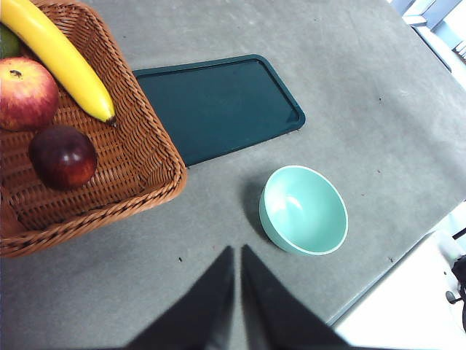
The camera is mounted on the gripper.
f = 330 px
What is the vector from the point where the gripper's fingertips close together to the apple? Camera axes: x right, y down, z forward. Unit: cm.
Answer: [-20.7, -10.9, 20.0]
